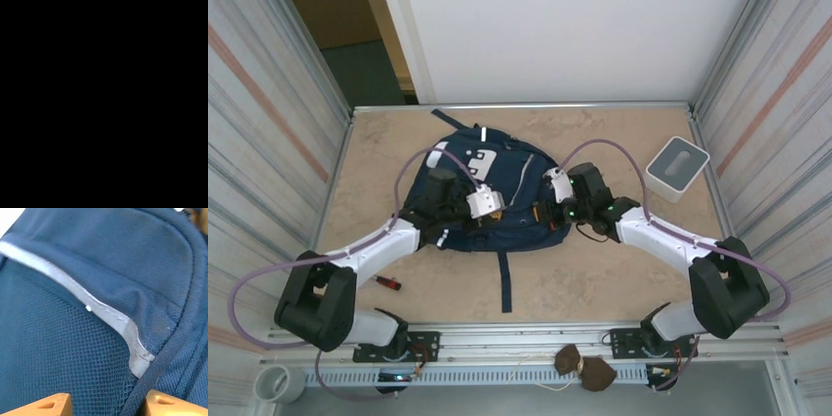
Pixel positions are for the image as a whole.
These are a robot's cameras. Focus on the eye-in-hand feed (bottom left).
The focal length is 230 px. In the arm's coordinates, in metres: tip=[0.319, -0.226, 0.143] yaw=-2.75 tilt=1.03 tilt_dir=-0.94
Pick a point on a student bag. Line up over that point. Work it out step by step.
Student bag: at (62, 354)
Going straight down, the gripper lands at: (103, 401)
Error right in the picture ≈ -0.024 m
Error up in the picture ≈ 0.025 m
Picture right, in the arm's axes = (cos(yaw), sin(yaw)) = (cos(-2.75), sin(-2.75)) = (-0.924, -0.382)
Picture up, in the arm's axes = (-sin(yaw), cos(yaw)) = (0.382, -0.924)
Move = error right · picture right + error up · picture up = -0.024 · (-0.924, -0.382) + 0.025 · (0.382, -0.924) = (0.032, -0.014) m
Goal = tip + move = (0.319, -0.226) + (0.032, -0.014) = (0.351, -0.240) m
Length of the move = √(0.032² + (-0.014)²) = 0.035 m
Lined up already (within 0.02 m)? 0.035 ≥ 0.02, so no
